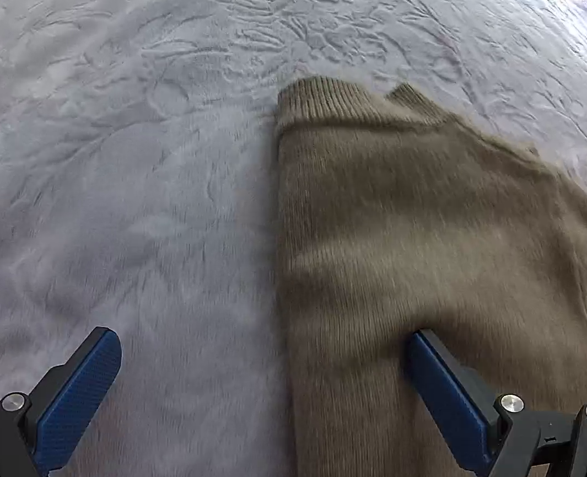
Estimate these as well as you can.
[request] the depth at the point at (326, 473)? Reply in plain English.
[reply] The point at (326, 473) lies at roughly 90 mm from the camera.
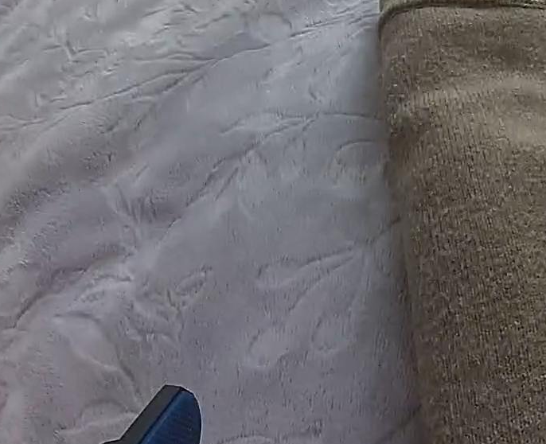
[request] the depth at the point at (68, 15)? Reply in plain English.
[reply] The point at (68, 15) lies at roughly 305 mm from the camera.
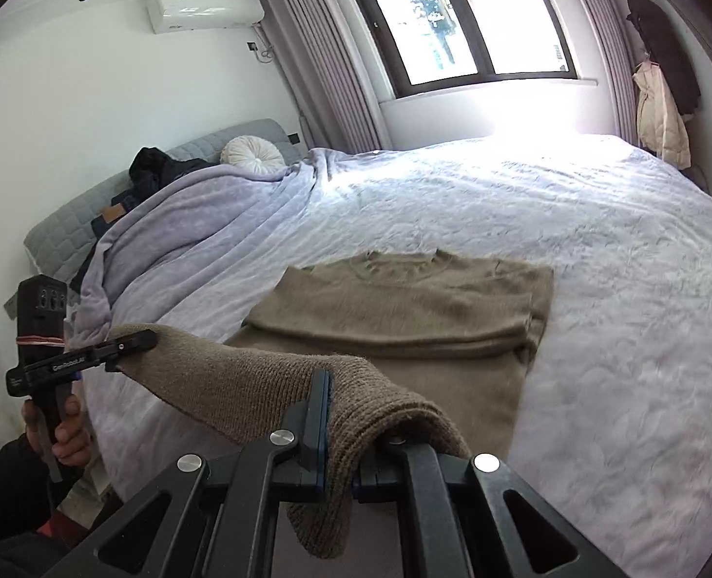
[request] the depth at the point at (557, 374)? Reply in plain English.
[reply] The point at (557, 374) lies at roughly 205 mm from the camera.
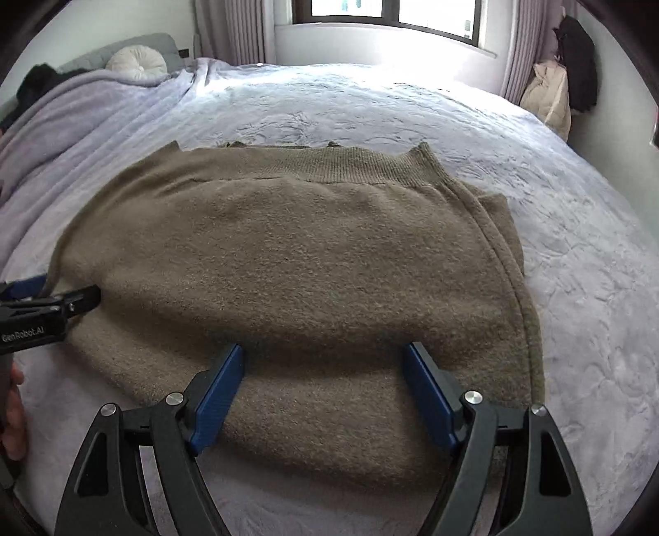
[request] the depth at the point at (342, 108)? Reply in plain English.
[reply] The point at (342, 108) lies at roughly 359 mm from the camera.
